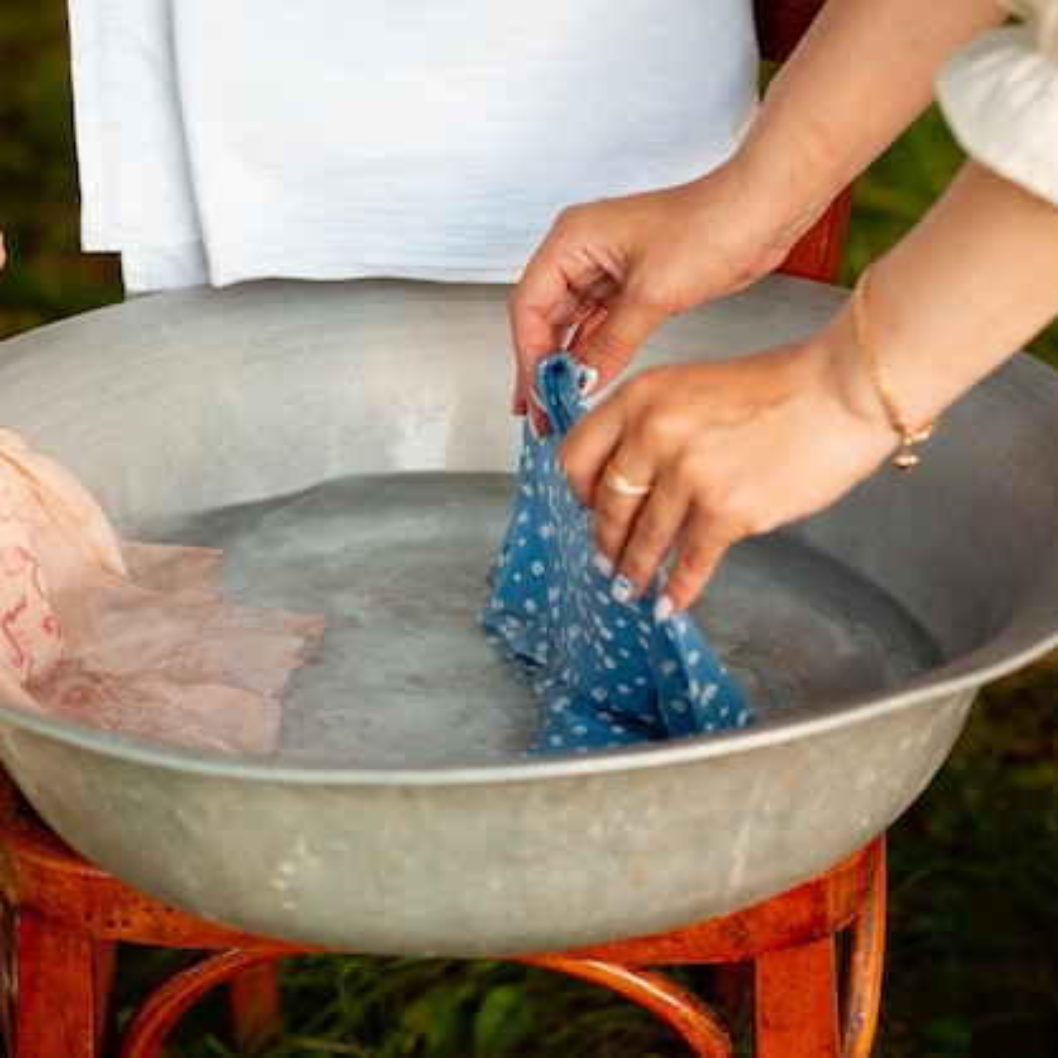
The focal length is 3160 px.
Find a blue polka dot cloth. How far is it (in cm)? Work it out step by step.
Pixel: (588, 626)
Edge pixels: (542, 368), (644, 737)
Apparent size = √((644 - 542)² + (737 - 368)²) = 383 px
Actual size ≈ 17.2 cm
Depth = focal length · actual size / apparent size = 3160 · 17.2 / 383 = 141.9 cm
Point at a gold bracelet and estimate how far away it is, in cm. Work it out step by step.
Pixel: (884, 383)
Edge pixels: (859, 277), (914, 464)
Apparent size = √((914 - 859)² + (464 - 277)²) = 195 px
Actual size ≈ 8.3 cm
Depth = focal length · actual size / apparent size = 3160 · 8.3 / 195 = 134.5 cm
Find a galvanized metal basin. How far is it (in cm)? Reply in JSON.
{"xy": [502, 816], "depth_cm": 121.7}
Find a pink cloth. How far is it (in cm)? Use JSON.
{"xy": [72, 583], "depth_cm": 148.8}
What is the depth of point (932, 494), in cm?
152.0
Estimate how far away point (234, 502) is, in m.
1.62
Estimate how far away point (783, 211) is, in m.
1.50
